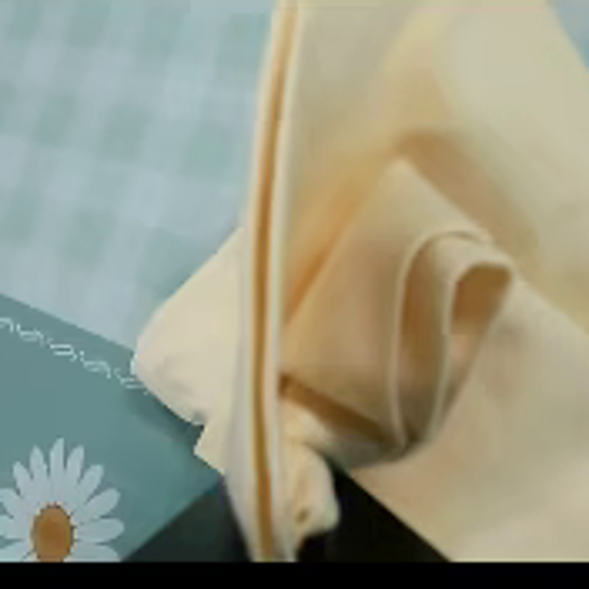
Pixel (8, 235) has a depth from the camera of 58 centimeters.
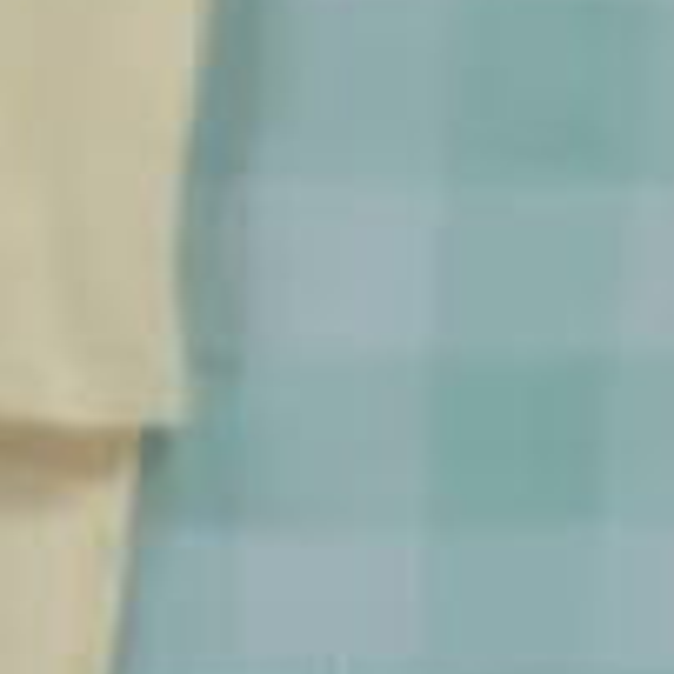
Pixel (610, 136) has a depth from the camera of 34 centimeters.
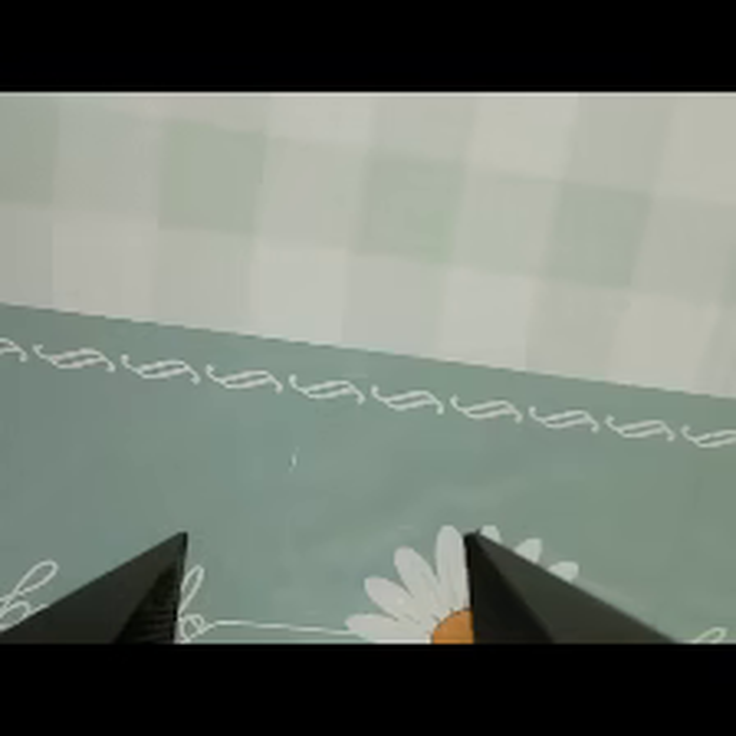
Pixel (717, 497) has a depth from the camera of 36 centimeters.
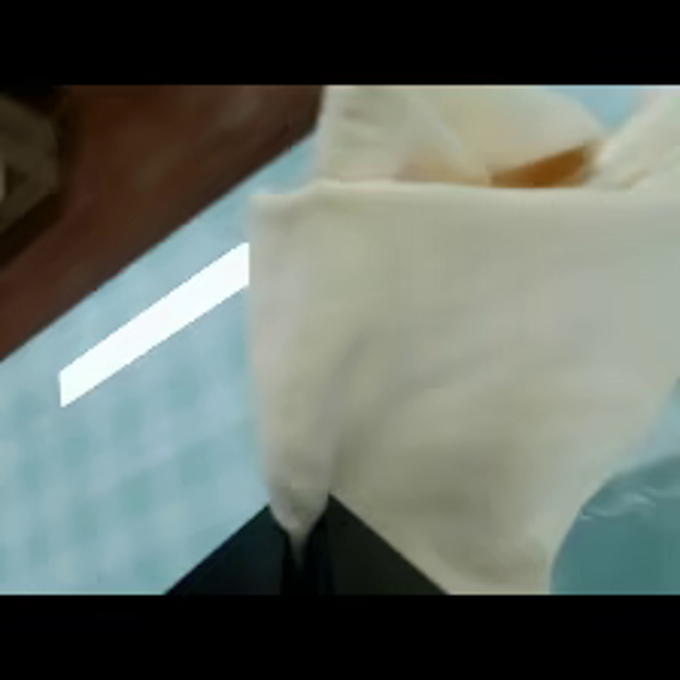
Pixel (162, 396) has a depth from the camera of 68 centimeters.
